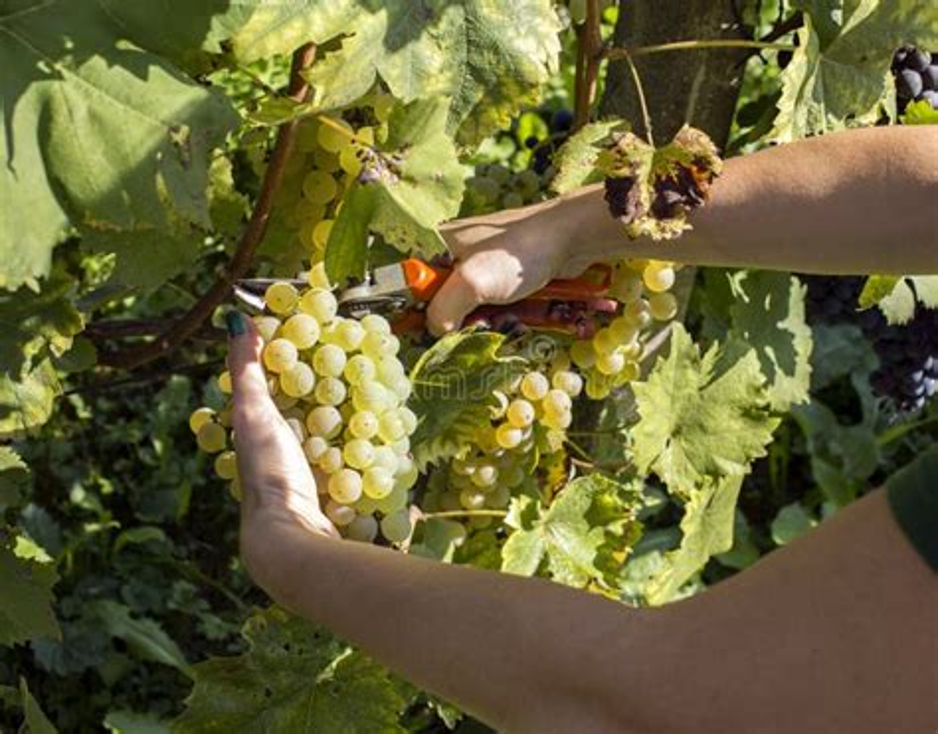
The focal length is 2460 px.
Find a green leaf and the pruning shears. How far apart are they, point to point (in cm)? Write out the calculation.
Green leaf: pixel (400, 192), depth ≈ 127.3 cm
Pruning shears: pixel (428, 279), depth ≈ 132.1 cm
Offset in the image plane ≈ 4.5 cm
Depth offset = 132.1 - 127.3 = 4.8 cm
Total distance = √(offset in the image plane² + depth offset²) = √(4.5² + 4.8²) = 6.6 cm
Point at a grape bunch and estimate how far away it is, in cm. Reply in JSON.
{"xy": [333, 408], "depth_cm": 126.7}
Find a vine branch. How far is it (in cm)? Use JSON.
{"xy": [242, 246], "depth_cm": 135.6}
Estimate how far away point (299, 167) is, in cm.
137.9
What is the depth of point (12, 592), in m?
1.402
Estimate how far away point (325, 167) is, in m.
1.375
